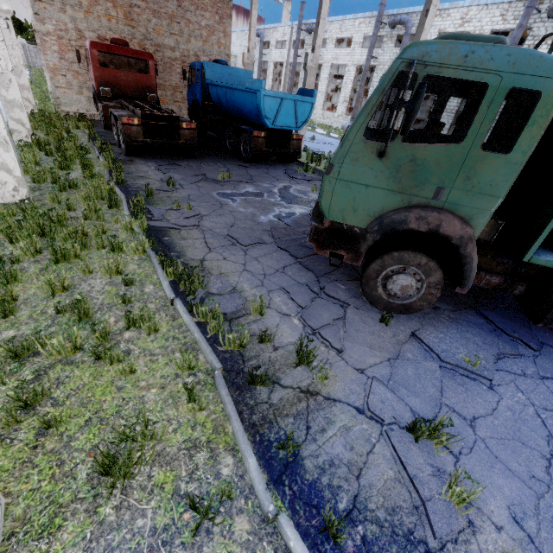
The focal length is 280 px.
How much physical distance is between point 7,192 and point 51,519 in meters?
7.07

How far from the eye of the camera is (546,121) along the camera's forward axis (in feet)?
10.1

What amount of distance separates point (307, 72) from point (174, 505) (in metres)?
18.0

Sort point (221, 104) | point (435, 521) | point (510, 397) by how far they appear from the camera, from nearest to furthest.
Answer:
point (435, 521)
point (510, 397)
point (221, 104)

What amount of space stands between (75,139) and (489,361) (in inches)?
589

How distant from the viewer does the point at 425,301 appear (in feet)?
15.1

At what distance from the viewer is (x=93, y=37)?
15094 millimetres

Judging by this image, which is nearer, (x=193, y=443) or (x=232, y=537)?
(x=232, y=537)

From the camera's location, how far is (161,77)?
17594 mm

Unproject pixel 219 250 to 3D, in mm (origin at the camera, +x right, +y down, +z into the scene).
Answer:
(-1231, -565, 5926)

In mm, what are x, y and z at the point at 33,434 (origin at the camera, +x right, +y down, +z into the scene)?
(-2282, 1479, 2594)

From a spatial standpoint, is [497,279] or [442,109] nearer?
[497,279]

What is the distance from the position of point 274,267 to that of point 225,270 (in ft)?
3.25

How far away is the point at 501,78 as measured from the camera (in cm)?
300

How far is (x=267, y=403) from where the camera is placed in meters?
3.19

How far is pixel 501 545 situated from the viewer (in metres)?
2.40

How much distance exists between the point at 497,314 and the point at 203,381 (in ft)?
18.2

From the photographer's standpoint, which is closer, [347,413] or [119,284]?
[347,413]

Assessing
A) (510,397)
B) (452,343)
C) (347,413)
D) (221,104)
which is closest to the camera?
(347,413)

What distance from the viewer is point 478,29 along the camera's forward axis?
74.4ft

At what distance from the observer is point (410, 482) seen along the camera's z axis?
271 cm

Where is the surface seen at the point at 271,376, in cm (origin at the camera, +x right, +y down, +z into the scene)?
(-6, 126, 349)

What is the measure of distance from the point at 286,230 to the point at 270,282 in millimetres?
2326
